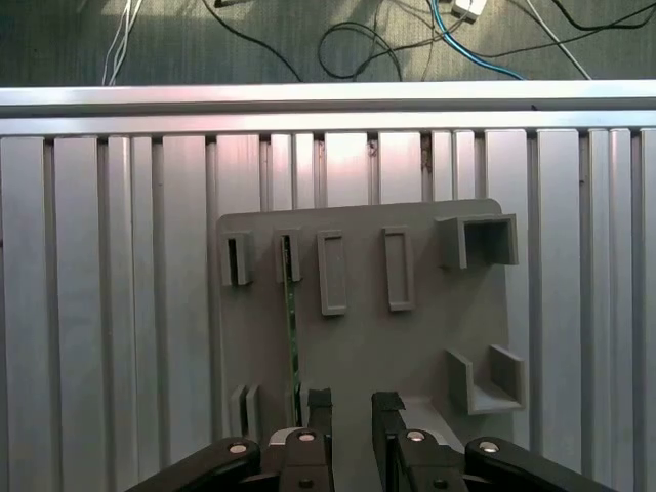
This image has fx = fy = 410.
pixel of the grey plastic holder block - (409, 350)
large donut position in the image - No large donut in this image.
